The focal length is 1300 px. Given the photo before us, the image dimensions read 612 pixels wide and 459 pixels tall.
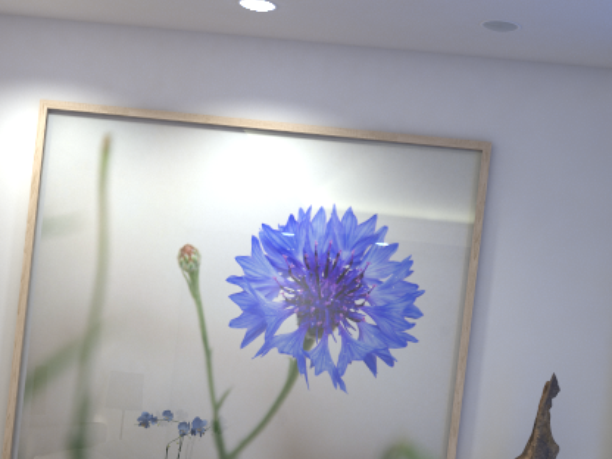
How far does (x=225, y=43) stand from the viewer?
16.3 feet

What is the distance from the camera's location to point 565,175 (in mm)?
4753

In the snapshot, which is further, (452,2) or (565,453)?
(565,453)

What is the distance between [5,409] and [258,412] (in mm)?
964

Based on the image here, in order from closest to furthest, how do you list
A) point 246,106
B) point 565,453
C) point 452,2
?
point 452,2 → point 565,453 → point 246,106

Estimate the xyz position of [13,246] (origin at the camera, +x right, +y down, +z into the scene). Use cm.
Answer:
(-110, 7, 497)

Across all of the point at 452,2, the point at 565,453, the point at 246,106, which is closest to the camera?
the point at 452,2

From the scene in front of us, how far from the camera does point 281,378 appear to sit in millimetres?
4773

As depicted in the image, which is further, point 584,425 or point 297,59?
point 297,59

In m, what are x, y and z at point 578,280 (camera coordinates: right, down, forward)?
(0.98, 0.18, 4.70)

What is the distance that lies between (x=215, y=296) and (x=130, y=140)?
0.66 m

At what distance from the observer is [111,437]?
482 cm

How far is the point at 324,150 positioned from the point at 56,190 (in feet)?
3.32

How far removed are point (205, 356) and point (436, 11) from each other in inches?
58.5

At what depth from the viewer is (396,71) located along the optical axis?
487 cm

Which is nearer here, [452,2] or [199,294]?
[452,2]

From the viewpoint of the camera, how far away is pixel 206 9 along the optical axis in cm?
467

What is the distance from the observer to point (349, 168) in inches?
191

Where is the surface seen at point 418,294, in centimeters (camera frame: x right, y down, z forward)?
(41, 24, 475)

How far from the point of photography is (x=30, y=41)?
5.06 meters

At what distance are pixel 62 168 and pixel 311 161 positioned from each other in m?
0.93

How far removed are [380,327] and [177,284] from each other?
77 cm

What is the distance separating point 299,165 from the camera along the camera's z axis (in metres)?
4.87
